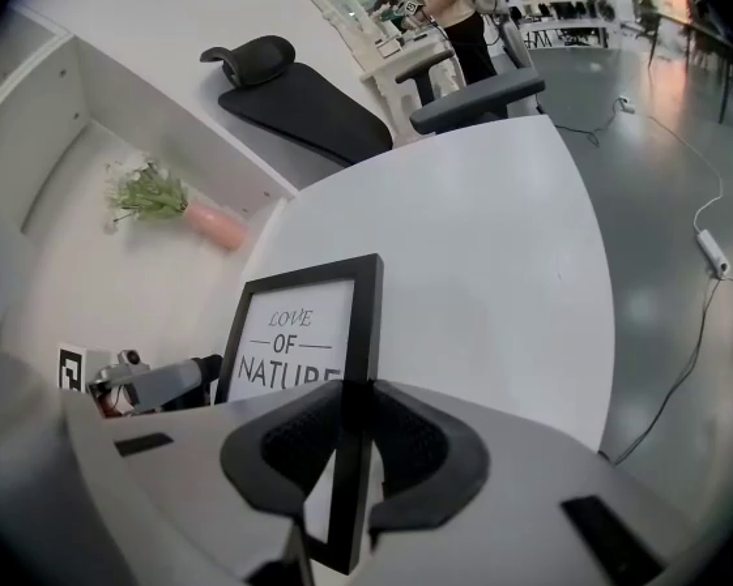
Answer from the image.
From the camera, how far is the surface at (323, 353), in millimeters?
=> 121
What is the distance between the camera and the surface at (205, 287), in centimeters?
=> 39.1
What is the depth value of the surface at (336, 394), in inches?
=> 3.9
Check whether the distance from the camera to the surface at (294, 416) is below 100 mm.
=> yes
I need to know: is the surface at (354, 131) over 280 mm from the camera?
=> yes
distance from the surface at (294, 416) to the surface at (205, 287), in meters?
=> 0.480
